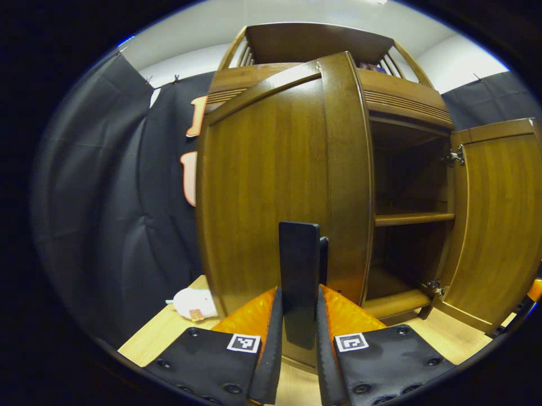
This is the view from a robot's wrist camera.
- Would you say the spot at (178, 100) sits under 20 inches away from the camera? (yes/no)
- no
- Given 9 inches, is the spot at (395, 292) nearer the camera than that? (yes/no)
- no
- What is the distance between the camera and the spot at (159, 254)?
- 31.3 inches
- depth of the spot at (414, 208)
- 16.9 inches
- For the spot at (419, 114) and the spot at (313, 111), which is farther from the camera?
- the spot at (419, 114)
